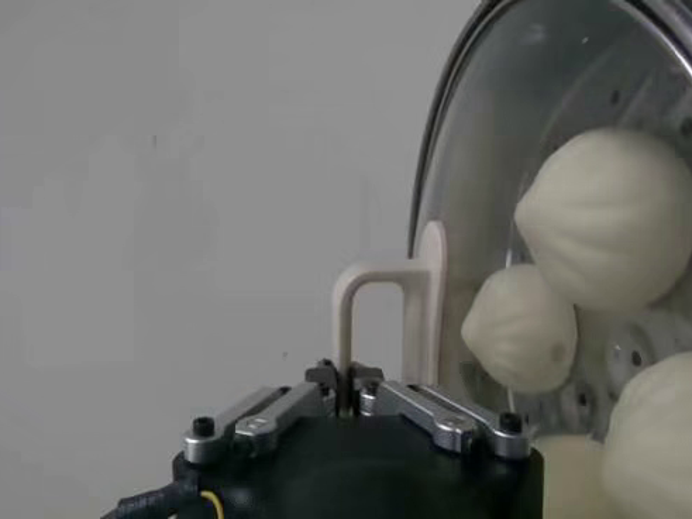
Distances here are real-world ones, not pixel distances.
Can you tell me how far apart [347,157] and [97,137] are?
0.834 ft

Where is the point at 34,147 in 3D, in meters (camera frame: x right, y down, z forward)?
(-0.319, -0.114, 0.453)

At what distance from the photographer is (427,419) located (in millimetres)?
166

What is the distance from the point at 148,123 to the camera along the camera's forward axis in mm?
453

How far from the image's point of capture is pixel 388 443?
0.516ft

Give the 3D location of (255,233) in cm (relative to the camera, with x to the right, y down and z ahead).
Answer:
(-9.5, -2.7, 48.0)

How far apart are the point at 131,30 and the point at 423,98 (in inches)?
11.55

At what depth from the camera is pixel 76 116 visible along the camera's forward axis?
0.450m

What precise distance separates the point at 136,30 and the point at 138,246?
0.212m

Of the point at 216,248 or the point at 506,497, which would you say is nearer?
the point at 506,497

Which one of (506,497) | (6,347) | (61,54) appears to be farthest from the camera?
(6,347)

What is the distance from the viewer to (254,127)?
46.1cm

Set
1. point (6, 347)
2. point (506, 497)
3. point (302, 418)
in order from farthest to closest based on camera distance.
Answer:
point (6, 347) > point (302, 418) > point (506, 497)

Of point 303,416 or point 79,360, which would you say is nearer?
point 303,416

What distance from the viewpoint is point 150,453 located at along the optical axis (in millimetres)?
512

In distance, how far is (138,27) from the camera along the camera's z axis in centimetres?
43.7

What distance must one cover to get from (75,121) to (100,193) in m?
0.075

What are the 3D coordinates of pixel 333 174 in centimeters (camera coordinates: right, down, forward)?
(-1.4, -8.8, 48.0)

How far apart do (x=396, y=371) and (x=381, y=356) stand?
0.026 m

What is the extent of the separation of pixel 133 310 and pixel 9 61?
0.912ft

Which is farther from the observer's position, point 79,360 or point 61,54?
point 79,360

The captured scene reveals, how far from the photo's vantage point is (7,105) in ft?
1.462

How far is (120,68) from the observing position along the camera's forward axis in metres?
0.444
